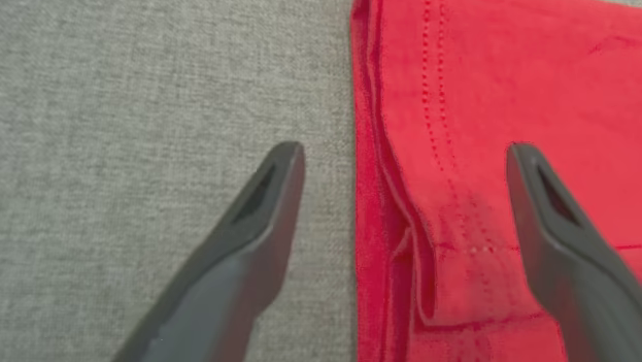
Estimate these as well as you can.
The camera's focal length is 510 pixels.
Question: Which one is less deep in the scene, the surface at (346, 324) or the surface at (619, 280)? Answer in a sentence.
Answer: The closer one is the surface at (619, 280).

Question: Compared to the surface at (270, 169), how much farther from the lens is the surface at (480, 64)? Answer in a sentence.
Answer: The gap is 4.0 cm.

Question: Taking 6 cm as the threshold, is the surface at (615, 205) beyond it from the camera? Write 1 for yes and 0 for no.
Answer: 1

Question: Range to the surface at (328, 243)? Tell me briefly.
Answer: Depth: 11.7 cm.

